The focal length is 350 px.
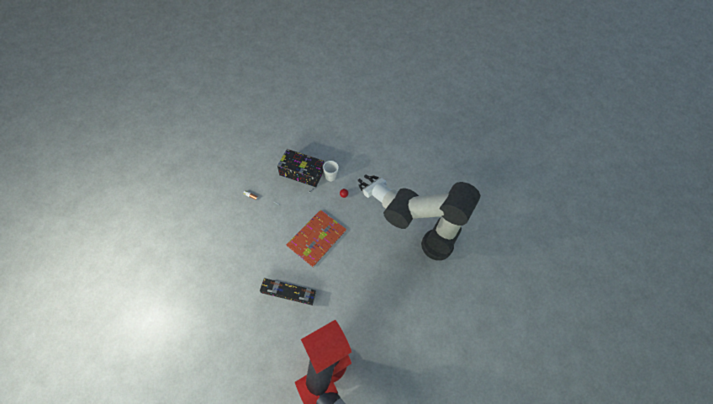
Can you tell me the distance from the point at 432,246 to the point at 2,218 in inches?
66.94

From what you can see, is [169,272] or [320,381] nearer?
[320,381]

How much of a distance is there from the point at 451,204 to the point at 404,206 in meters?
0.160

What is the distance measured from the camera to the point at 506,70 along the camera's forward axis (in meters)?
2.022

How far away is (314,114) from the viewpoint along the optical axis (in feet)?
5.764

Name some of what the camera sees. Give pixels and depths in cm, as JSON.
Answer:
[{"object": "cup", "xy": [330, 168], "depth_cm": 156.3}, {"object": "box", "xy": [287, 291], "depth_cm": 127.6}, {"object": "book", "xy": [316, 237], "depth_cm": 141.5}]

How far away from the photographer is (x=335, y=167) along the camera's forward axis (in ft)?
5.064

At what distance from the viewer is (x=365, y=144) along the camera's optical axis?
1683mm

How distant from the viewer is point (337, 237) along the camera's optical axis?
142.1 centimetres

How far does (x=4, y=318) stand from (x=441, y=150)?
1.821m

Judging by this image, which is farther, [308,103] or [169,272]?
[308,103]

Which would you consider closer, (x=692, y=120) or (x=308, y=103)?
(x=308, y=103)

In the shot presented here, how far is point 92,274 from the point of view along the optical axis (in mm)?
1294

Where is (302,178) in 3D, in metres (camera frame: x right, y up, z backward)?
(-0.236, 0.104, -1.515)

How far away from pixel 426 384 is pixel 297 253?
658 mm

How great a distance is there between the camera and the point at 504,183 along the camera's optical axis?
162.6cm

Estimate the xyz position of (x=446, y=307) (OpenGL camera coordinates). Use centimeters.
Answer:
(34.0, -40.1, -132.2)

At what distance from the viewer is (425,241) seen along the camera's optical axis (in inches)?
55.67
